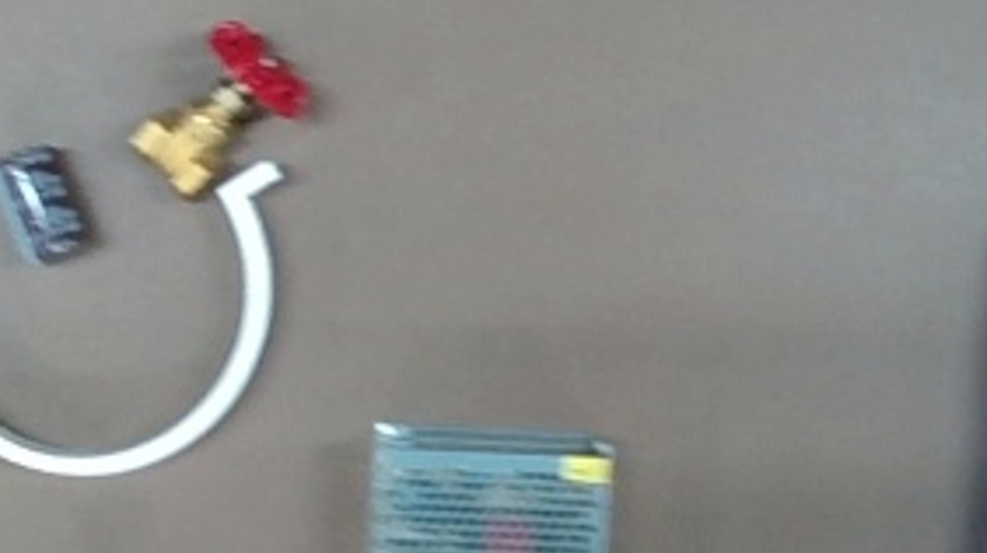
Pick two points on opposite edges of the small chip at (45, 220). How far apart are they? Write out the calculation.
Physical size ~ 5.0 cm
Endpoints: (19, 153), (61, 260)
Size in the image = sqrt((61 - 19)**2 + (260 - 153)**2) = 115 px
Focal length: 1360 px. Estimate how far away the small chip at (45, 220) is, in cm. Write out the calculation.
Depth = focal length * physical size / size in the image = 1360 * 5.0 / 115 = 59.1 cm
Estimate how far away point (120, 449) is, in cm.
61.9
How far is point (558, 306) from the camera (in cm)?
62.4
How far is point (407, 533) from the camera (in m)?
0.59
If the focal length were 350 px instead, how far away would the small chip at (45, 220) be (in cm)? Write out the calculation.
Depth = focal length * physical size / size in the image = 350 * 5.0 / 115 = 15.2 cm
